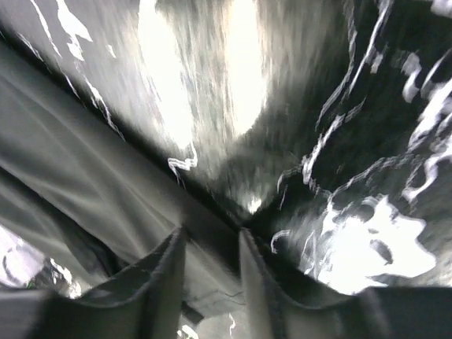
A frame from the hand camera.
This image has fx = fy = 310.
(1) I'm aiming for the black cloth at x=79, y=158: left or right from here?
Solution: left
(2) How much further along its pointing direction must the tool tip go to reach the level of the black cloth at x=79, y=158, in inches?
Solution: 1.6
